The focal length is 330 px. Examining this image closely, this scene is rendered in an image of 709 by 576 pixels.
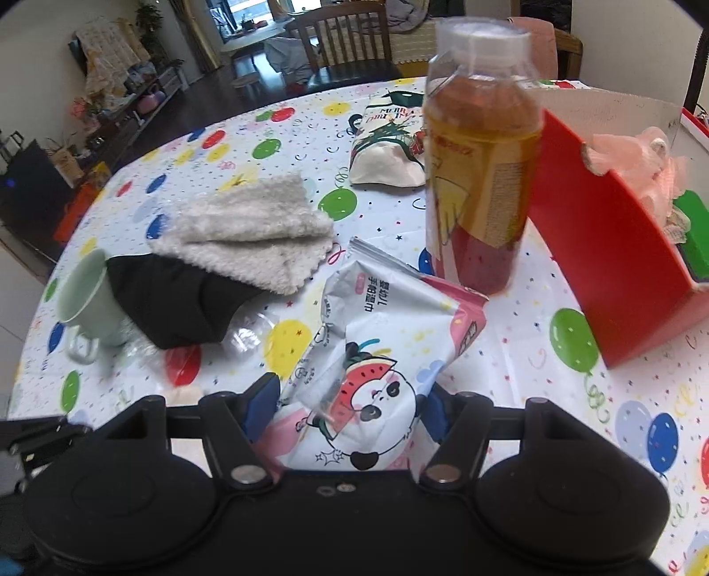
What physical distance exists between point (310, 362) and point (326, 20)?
1769 millimetres

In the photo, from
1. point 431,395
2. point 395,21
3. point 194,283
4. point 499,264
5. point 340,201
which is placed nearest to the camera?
point 431,395

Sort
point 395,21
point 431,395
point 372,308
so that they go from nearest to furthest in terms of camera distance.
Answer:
point 431,395, point 372,308, point 395,21

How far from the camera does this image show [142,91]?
8.097ft

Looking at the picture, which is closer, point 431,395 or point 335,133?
point 431,395

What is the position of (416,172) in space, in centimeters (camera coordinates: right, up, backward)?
(6.7, 12.4, -29.6)

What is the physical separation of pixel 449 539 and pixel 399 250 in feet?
0.824

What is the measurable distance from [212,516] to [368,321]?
105 mm

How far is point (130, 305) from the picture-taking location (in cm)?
22.5

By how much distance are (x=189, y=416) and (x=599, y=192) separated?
0.239 m

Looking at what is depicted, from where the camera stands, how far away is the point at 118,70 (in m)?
2.130

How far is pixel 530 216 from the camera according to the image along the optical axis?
263 millimetres

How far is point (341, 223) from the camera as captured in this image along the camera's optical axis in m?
0.305

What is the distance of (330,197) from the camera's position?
1.074 feet

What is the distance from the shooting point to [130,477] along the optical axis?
0.144 feet

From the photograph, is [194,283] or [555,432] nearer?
[555,432]

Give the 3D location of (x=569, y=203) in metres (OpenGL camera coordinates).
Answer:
(0.163, 0.072, -0.194)

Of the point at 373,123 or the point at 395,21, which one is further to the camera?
the point at 395,21

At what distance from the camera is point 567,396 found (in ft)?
0.600

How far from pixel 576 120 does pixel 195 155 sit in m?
0.531

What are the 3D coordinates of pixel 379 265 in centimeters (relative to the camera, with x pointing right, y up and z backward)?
(1.4, 1.6, -13.9)

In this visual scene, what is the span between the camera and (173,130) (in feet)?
8.221

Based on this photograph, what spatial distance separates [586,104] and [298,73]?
2.329m
